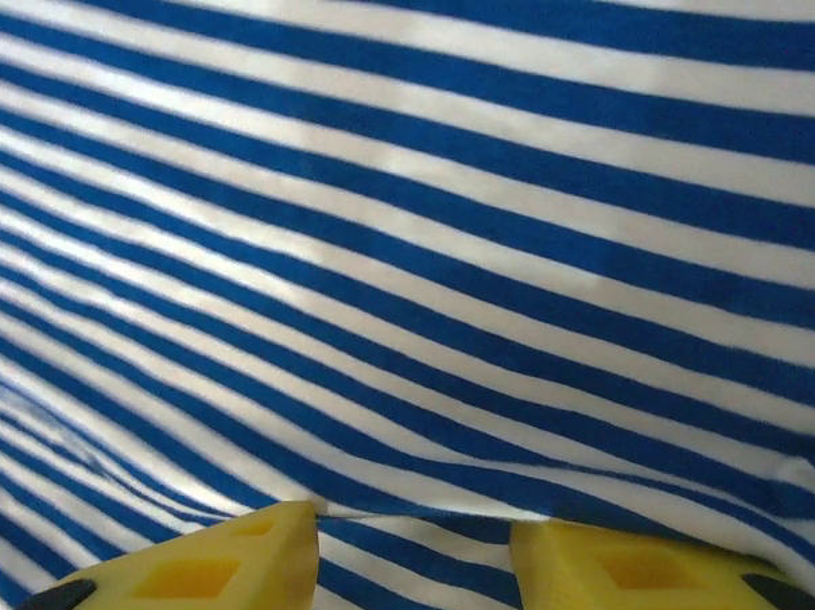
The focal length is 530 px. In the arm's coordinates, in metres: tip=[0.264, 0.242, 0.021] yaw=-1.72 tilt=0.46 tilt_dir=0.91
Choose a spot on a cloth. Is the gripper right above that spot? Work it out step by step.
Cloth: pixel (442, 272)
Spot straight below the gripper: (427, 510)
Offset right in the picture ≈ 0.003 m
Offset up in the picture ≈ 0.044 m
Picture right, in the arm's axes = (cos(yaw), sin(yaw)) = (cos(-1.72), sin(-1.72)) = (-0.149, -0.989)
Picture up, in the arm's axes = (-sin(yaw), cos(yaw)) = (0.989, -0.149)
Move = offset right × picture right + offset up × picture up = 0.003 × (-0.149, -0.989) + 0.044 × (0.989, -0.149) = (0.043, -0.010) m
Target = tip + move = (0.264, 0.242) + (0.043, -0.010) = (0.307, 0.232) m
Distance to move = √(0.043² + (-0.010)²) = 0.044 m
Lined up (within 0.02 m)? 0.044 ≥ 0.02, so no
